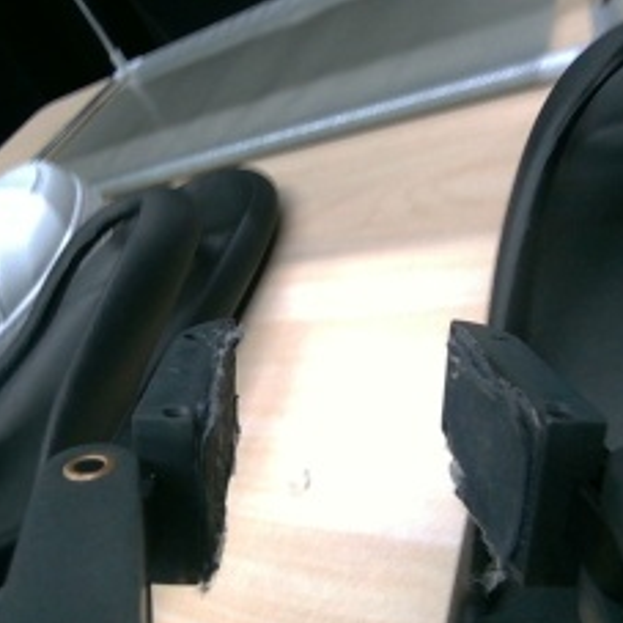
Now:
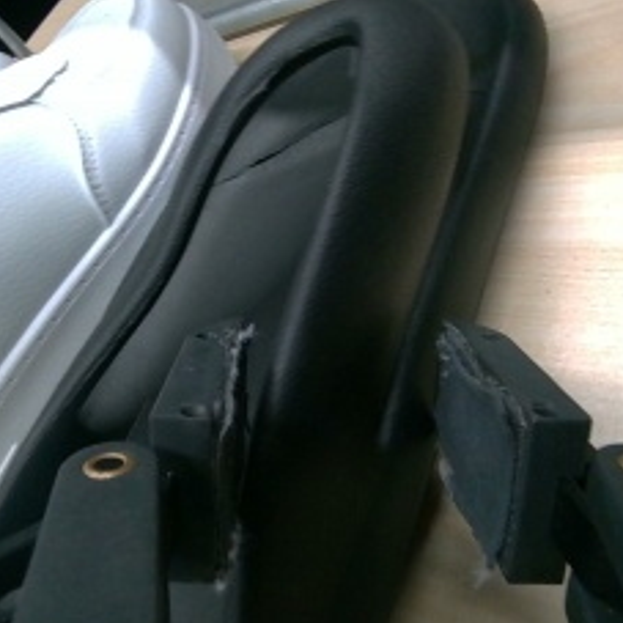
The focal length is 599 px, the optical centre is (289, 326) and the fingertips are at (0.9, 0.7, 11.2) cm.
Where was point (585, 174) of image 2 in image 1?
[292, 283]
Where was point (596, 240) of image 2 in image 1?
[292, 321]
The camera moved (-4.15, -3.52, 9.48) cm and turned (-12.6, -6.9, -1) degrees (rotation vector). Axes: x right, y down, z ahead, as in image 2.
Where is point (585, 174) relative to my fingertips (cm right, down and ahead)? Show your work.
In image 1: (292, 283)
Lens distortion: small
Corrected for the turn = (292, 283) rotated by (12.6, 6.9, 1) degrees = (368, 146)
Parallax in x = 368 - 585 = -217 px
Pixels from centre = 368 - 289 = 79 px
Depth = (focal length * move right - pixels from centre * move ahead) / parallax = (599 * (-4.15) - 79 * 9.48) / (-217) = (-2485.85 - 748.92) / (-217) = -3234.77 / (-217) = 14.9 cm
Right of the camera = (x - centre x) * depth / focal length = (585 - 289) * 14.9 / 599 = 7.4 cm
Down from the camera = (y - centre y) * depth / focal length = (174 - 326) * 14.9 / 599 = -3.8 cm
Offset = (right, down, depth) - fingertips = (7.4, -3.8, 14.9) - (0.9, 0.7, 11.2) = (6.5, -4.5, 3.7) cm
If I closed now, would that point be between the fingertips? no
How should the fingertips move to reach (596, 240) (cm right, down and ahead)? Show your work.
In image 1: (292, 321)
Lens distortion: small
Corrected for the turn = (292, 321) rotated by (12.6, 6.9, 1) degrees = (367, 187)
Parallax in x = 367 - 596 = -229 px
Pixels from centre = 367 - 289 = 78 px
Depth = (focal length * move right - pixels from centre * move ahead) / parallax = (599 * (-4.15) - 78 * 9.48) / (-229) = (-2485.85 - 739.44) / (-229) = -3225.29 / (-229) = 14.1 cm
Right of the camera = (x - centre x) * depth / focal length = (596 - 289) * 14.1 / 599 = 7.2 cm
Down from the camera = (y - centre y) * depth / focal length = (240 - 326) * 14.1 / 599 = -2.0 cm
Offset = (right, down, depth) - fingertips = (7.2, -2.0, 14.1) - (0.9, 0.7, 11.2) = (6.3, -2.7, 2.9) cm
If I closed now, would that point be between the fingertips? no
